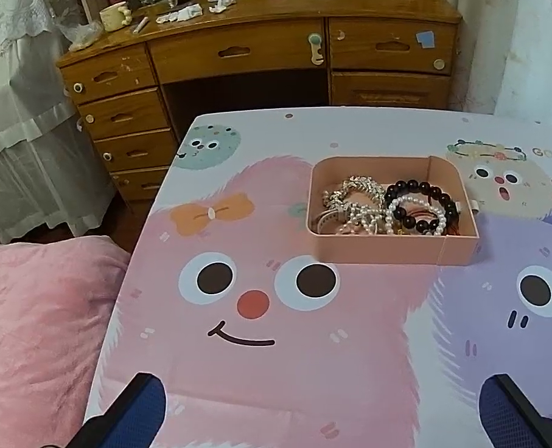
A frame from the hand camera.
**Question:** Let me know whether point (209, 272) is farther from the camera than 70 cm. Write 1 for yes and 0 for no.
**Answer:** 0

**Question:** Where along the depth axis is point (514, 327), counting from the camera (centimeters)? Just the number.
**Answer:** 31.2

**Question:** Is point (233, 157) nearer the camera than point (224, 389) is? Write 1 for yes and 0 for no.
**Answer:** 0

**Question:** Please tell me the depth of point (479, 161) as seen from the camera. Report lengths in centimeters. Just the number.
**Answer:** 48.2

**Question:** Is the distance from the camera to point (358, 325) smaller than the distance from the camera to point (199, 55)? Write 1 for yes and 0 for no.
**Answer:** 1

**Question:** I want to know how far point (233, 157) is from point (209, 272). Report lengths in centimeters. Just the number.
**Answer:** 20.5

**Question:** I'd like to know the distance between point (224, 389) and point (479, 161). Report lengths in centimeters. Just the number.
**Answer:** 45.3

